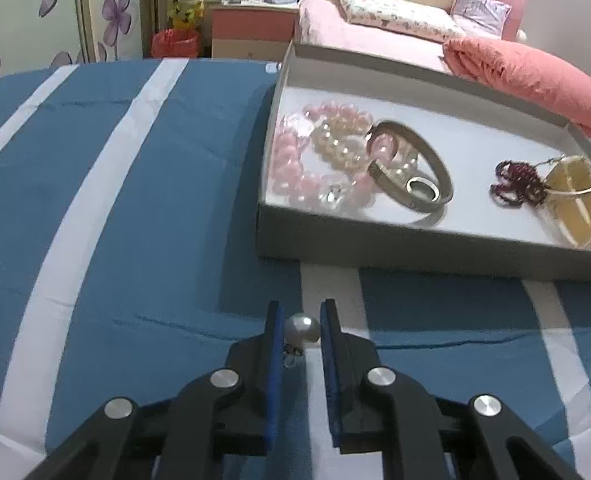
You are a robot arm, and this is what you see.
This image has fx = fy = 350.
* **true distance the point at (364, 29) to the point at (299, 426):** 166 cm
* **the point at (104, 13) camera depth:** 110 cm
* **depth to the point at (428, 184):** 21 cm
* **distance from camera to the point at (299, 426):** 12 cm
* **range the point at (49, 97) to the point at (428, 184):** 33 cm
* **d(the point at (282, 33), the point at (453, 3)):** 111 cm
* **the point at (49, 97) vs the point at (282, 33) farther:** The point at (282, 33)
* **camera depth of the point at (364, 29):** 137 cm
